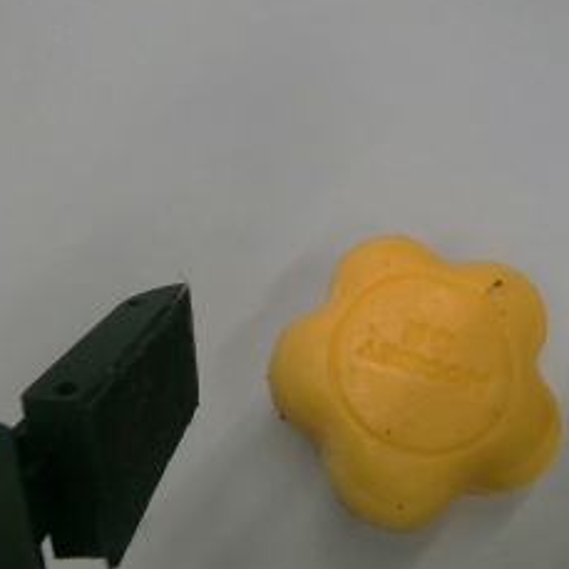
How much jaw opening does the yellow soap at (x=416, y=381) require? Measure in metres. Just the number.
0.061
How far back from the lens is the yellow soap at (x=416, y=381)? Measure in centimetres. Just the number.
11.3
